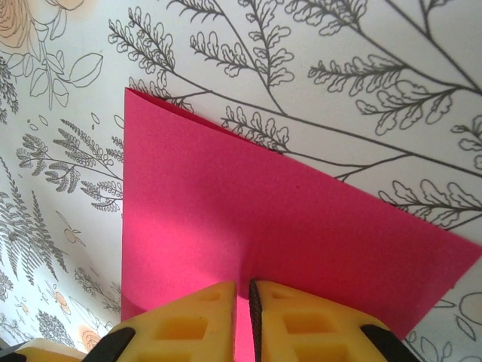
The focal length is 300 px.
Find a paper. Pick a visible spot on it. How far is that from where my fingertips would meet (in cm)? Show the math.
Where the fingertips would meet: at (246, 292), depth ≈ 9.3 cm
Paper: at (220, 207), depth ≈ 8.5 cm
Ahead = object depth - fingertip depth = 8.5 - 9.3 = -0.8 cm
Right of the fingertips ≈ -0.8 cm
Down from the fingertips ≈ -2.8 cm
Straight-line distance = √(ahead² + right² + down²) = √((-0.8)² + (-0.8)² + (-2.8)²) = 3.0 cm
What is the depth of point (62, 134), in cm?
11.6
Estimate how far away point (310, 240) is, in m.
0.075
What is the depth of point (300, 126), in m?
0.066
